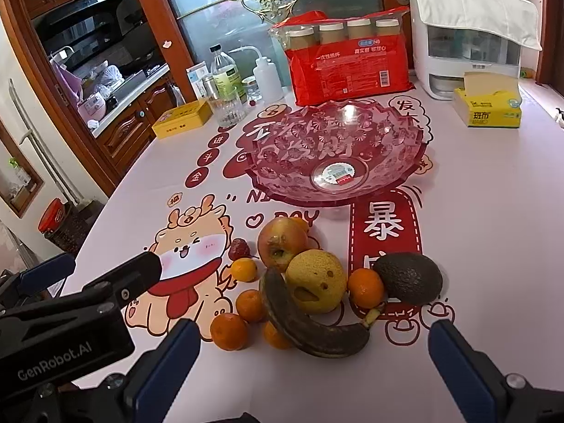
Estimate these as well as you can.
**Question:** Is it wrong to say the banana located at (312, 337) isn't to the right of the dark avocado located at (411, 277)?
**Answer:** no

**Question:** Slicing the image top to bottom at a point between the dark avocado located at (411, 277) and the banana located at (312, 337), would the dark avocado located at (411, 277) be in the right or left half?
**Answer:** right

